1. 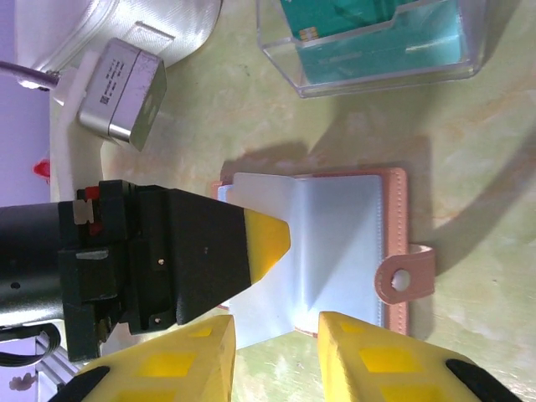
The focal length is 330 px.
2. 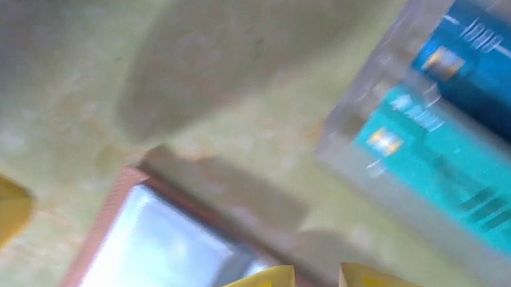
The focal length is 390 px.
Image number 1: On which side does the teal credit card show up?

right

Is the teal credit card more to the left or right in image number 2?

right

